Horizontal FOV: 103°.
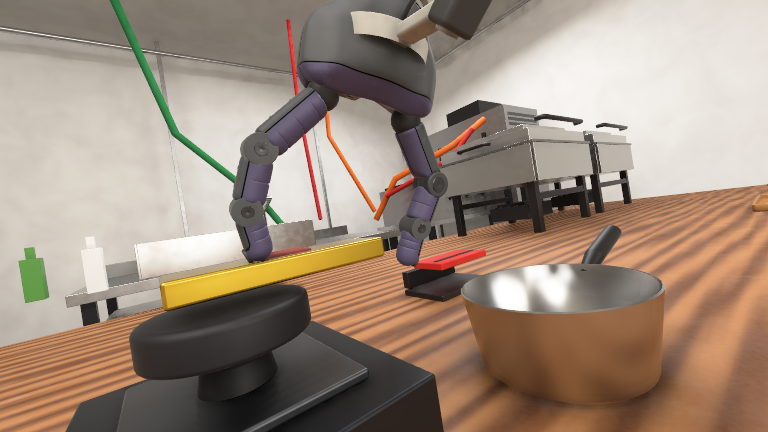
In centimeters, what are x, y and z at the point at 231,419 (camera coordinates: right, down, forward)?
(-6.9, 9.2, 14.0)

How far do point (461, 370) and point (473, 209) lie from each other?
9.470ft

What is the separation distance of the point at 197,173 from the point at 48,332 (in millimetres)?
1880

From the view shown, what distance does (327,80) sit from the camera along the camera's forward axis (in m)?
0.17

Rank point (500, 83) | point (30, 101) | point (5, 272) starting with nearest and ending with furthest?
point (5, 272) → point (30, 101) → point (500, 83)

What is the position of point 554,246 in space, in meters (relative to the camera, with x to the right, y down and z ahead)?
(0.525, 0.094, 0.949)

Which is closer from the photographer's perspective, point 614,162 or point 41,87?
point 614,162

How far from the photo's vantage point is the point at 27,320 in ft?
8.61

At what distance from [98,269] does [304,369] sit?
1.58 m

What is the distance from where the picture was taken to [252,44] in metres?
3.45

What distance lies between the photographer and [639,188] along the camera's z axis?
2.82 meters

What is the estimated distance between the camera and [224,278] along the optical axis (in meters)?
0.16

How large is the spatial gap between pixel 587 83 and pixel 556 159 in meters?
2.32

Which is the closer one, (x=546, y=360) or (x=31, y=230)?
(x=546, y=360)

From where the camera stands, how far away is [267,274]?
17.1 centimetres

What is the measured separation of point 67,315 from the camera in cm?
276.8

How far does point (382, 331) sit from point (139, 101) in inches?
157.27

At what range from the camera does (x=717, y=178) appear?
2428 millimetres

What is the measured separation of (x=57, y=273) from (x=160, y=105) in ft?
6.37

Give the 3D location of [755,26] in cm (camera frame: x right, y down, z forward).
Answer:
(264.0, -134.6, 218.9)

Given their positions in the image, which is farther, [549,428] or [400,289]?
[400,289]

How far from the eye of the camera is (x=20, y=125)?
2706mm

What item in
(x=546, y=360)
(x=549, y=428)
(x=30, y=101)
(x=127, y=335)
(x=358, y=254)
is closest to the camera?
(x=358, y=254)
